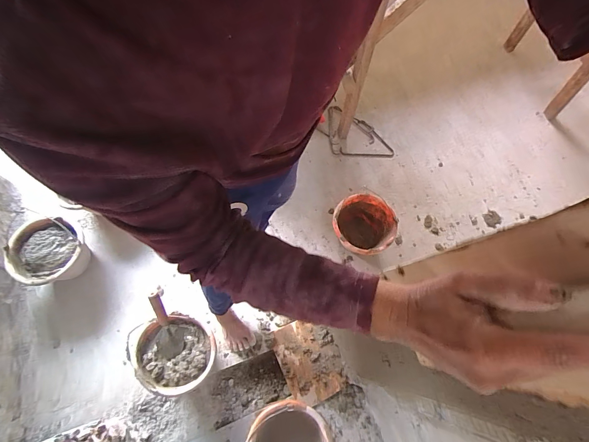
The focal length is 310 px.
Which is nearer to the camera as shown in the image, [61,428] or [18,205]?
[61,428]

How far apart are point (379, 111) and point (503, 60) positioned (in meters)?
0.89

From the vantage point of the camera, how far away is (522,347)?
190 millimetres

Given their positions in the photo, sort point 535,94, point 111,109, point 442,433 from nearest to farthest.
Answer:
1. point 111,109
2. point 442,433
3. point 535,94

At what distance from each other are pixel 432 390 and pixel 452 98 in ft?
5.10

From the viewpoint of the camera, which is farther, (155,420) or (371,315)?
(155,420)

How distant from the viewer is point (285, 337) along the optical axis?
115.5cm

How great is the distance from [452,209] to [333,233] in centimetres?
55.9

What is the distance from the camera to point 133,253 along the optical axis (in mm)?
1292

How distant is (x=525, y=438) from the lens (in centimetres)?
32.5

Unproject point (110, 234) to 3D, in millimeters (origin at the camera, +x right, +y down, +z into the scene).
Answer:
(-777, 59, 1305)

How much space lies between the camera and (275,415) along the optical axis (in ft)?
3.14

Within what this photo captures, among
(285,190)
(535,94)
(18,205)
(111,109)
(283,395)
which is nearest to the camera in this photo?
(111,109)

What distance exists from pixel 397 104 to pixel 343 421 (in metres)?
1.45

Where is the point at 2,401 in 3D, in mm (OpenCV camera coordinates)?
(-855, 528, 907)

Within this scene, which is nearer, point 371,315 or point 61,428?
point 371,315

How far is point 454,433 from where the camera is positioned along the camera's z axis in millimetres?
527

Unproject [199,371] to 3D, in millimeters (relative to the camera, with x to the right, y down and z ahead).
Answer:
(-295, 467, 963)

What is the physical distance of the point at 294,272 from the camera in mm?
317

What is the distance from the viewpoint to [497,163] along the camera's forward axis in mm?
1492

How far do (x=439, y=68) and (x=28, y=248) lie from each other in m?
2.07

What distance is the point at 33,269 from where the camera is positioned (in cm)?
112.8

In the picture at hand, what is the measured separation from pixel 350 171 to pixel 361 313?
1217mm
